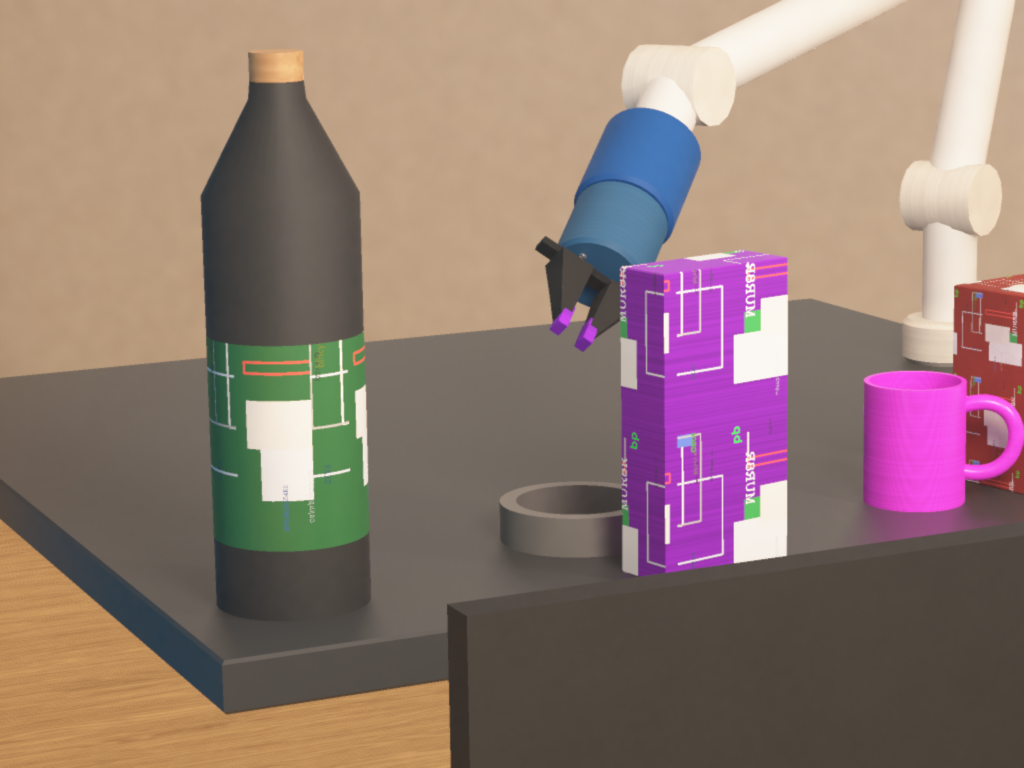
Tell me the distance from the viewpoint to the bottle @ <285, 360>. [m] Number only.
1.47
Need depth of the box @ <703, 411> from the camera. [m] Number only.
1.55
What depth does the camera see point <1005, 366> at in m? Number only.
1.75
Ranking the mug @ <925, 440> and point <989, 207> by distance from the camera, which comes out farther?
point <989, 207>
Any idea how far the bottle @ <285, 360> is from the mug @ <925, 440> in m? Number only.
0.45
